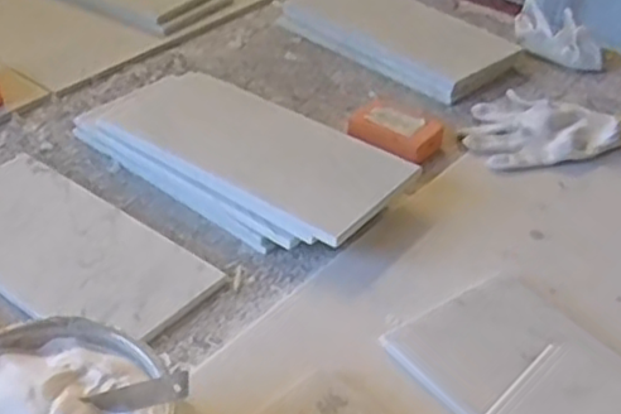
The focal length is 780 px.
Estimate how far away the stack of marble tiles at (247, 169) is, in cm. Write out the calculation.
Endpoints: (77, 119), (420, 167)
Real size ≈ 36.9 cm
Size in pixels = √((420 − 77)² + (167 − 119)²) = 346 px
Distance from the camera = focal length × real size ÷ size in pixels = 780 × 36.9 ÷ 346 = 83.2 cm
